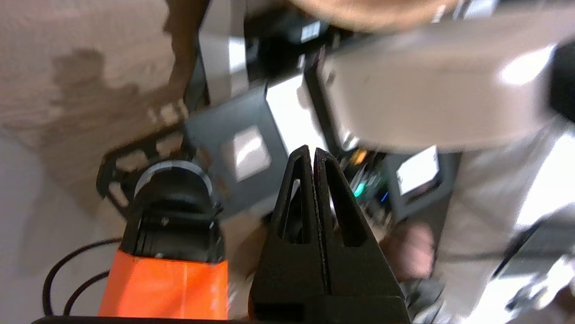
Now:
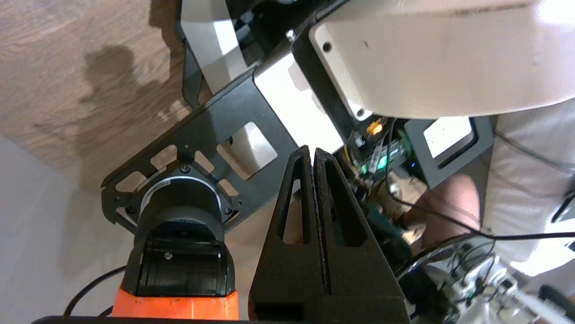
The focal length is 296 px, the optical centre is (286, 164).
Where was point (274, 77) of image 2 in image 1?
[283, 92]
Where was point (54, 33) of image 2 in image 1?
[67, 16]
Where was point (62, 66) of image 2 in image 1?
[65, 48]
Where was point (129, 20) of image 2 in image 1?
[144, 22]
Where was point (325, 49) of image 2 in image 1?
[328, 80]
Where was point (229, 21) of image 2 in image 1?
[242, 42]
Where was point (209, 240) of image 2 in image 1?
[201, 220]
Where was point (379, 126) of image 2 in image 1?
[363, 154]
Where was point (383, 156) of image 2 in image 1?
[361, 185]
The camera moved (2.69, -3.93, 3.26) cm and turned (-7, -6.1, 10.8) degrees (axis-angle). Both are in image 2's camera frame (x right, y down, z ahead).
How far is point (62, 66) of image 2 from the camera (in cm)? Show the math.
Same point in image 1: (65, 48)
Lens distortion: small
Corrected for the turn = (65, 48) rotated by (7, 6.1, -10.8) degrees = (82, 55)
Parallax in x = 82 − 62 = 20 px
Pixels from centre = 82 − 286 = -204 px
Depth = (focal length × move right − pixels from centre × move ahead) / parallax = (296 × 2.69 − (-204) × 3.26) / 20 = (796.24 − (-665.04)) / 20 = 1461.28 / 20 = 73.1 cm
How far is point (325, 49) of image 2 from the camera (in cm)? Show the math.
Same point in image 1: (328, 80)
Lens distortion: small
Corrected for the turn = (328, 80) rotated by (7, 6.1, -10.8) degrees = (342, 27)
Parallax in y = 27 − 49 = -22 px
Pixels from centre = 27 − 164 = -137 px
Depth = (focal length × move down − pixels from centre × move ahead) / parallax = (296 × (-3.93) − (-137) × 3.26) / (-22) = (-1163.28 − (-446.62)) / (-22) = -716.66 / (-22) = 32.6 cm
